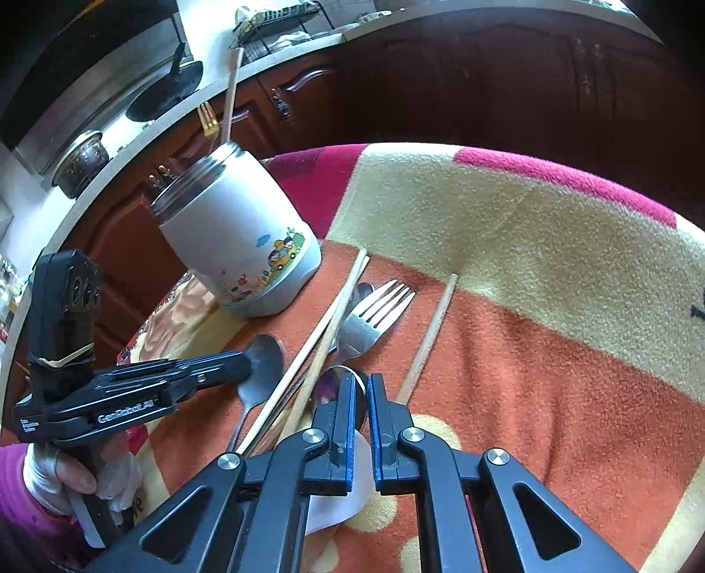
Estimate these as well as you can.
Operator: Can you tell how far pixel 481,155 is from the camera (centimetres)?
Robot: 15.0
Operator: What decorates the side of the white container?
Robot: a colourful cartoon scene
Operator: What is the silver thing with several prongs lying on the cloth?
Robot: a fork
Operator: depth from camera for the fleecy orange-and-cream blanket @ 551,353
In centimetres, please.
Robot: 11.4
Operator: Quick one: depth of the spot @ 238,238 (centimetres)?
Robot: 16.7
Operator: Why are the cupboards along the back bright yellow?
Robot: The cupboards aren't yellow; they are dark reddish-brown.
